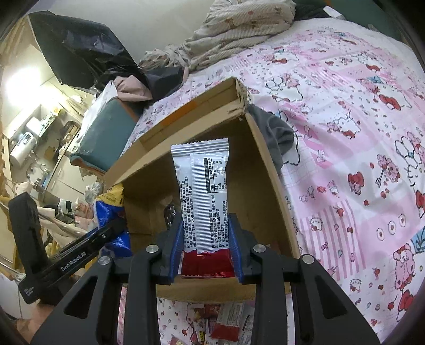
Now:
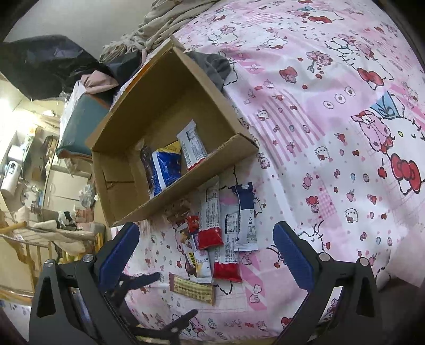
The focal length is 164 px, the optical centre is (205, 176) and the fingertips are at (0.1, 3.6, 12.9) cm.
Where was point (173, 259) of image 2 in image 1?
[179, 326]
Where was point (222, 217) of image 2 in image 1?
[243, 317]
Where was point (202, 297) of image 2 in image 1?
out of view
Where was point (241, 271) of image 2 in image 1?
out of view
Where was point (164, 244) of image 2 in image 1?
[172, 310]
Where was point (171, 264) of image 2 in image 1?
[176, 328]
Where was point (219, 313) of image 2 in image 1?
out of view
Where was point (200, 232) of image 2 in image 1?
[217, 324]
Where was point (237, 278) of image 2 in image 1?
out of view
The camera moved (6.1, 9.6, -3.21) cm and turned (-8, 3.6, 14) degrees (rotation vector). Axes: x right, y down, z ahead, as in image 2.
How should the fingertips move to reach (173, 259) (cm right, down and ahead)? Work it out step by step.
Same point in image 1: (179, 326)
Lens distortion: too large to triangulate
Estimated depth ≈ 26.7 cm
Right of the camera ≈ -5.8 cm
Down from the camera ≈ 15.1 cm
Offset = (right, down, depth) − fingertips = (-5.8, 15.1, 26.7) − (0.1, 3.6, 12.9) = (-5.9, 11.5, 13.8) cm
Would the fingertips close on that exact spot? no
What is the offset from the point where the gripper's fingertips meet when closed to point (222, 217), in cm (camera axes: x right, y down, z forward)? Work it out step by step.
Same point in image 1: (243, 317)
Lens distortion: too large to triangulate
Estimated depth ≈ 22.2 cm
Right of the camera ≈ 2.3 cm
Down from the camera ≈ 5.7 cm
Offset = (right, down, depth) − fingertips = (2.3, 5.7, 22.2) − (0.1, 3.6, 12.9) = (2.2, 2.1, 9.3) cm
Would the fingertips close on that exact spot? no
